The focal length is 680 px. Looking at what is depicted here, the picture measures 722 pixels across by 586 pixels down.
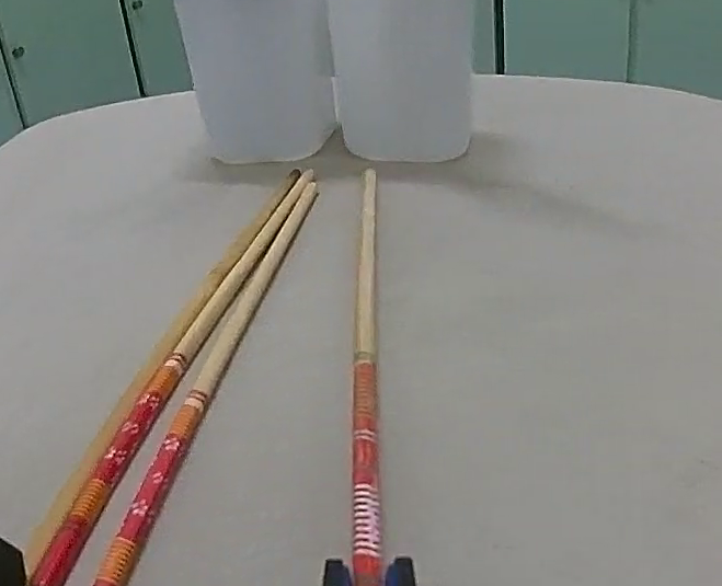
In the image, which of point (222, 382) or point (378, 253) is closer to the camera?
point (222, 382)

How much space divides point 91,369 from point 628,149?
0.285m

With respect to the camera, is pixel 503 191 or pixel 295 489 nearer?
pixel 295 489

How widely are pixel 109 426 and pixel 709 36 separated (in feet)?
5.719

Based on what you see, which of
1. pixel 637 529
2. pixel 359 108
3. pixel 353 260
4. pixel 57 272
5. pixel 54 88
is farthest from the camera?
pixel 54 88

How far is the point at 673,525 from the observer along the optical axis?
140 mm

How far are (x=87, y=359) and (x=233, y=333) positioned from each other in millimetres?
55

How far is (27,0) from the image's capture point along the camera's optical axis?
1438mm

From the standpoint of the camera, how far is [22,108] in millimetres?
1503

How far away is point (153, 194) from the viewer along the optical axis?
1.112 feet

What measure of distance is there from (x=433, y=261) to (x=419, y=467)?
10.2 centimetres

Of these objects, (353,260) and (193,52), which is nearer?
(353,260)

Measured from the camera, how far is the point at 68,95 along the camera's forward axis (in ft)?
5.357

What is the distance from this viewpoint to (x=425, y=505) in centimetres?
15.3

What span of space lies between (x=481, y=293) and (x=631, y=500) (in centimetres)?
9.8

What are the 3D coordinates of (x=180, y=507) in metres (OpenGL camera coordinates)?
(-0.046, -0.053, -0.159)

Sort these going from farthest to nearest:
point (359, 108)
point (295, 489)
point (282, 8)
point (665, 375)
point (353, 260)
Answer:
point (359, 108)
point (282, 8)
point (353, 260)
point (665, 375)
point (295, 489)

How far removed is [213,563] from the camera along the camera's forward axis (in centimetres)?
14.4

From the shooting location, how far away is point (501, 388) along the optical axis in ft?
0.612

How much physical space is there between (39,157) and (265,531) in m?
0.386

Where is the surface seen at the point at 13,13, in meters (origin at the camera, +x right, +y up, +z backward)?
(-0.839, 0.729, -1.406)

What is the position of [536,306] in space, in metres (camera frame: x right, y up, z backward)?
(0.058, -0.003, -0.220)

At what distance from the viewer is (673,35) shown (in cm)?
151.4
